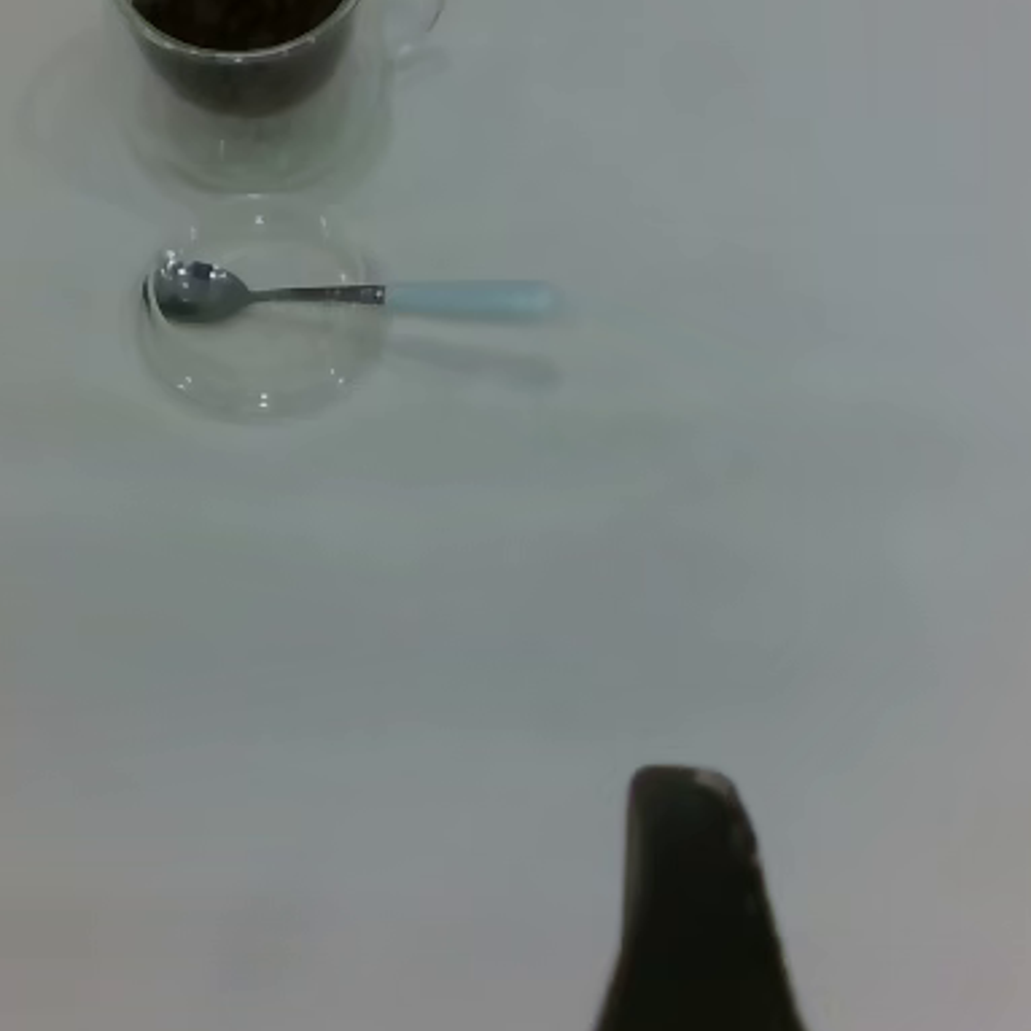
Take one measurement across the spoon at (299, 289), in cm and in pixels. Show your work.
Real size ≈ 14.3 cm
Opposite edges: (146, 289), (553, 289)
Size in the image = 553 − 146 = 407 px
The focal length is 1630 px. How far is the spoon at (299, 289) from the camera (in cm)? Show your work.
Distance from the camera = focal length × real size / size in the image = 1630 × 14.3 / 407 = 57.3 cm
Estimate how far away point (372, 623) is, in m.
0.51
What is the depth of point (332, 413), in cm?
55.3
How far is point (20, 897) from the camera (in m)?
0.47
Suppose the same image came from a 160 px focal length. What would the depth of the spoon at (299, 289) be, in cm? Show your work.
Distance from the camera = focal length × real size / size in the image = 160 × 14.3 / 407 = 5.6 cm
